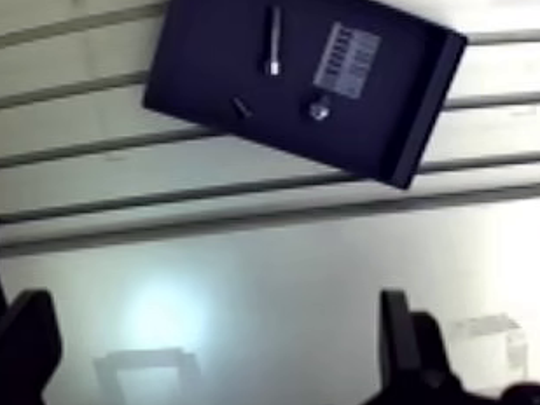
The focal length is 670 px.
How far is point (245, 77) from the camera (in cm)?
48.9
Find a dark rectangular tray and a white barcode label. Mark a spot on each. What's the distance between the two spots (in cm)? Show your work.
Dark rectangular tray: at (371, 137), depth ≈ 51.1 cm
White barcode label: at (350, 48), depth ≈ 48.3 cm
Difference in the image plane ≈ 6.5 cm
Depth difference = 51.1 − 48.3 = 2.8 cm
Distance = √(difference in the image plane² + depth difference²) = √(6.5² + 2.8²) = 7.1 cm
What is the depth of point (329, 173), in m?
0.531
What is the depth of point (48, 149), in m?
0.509
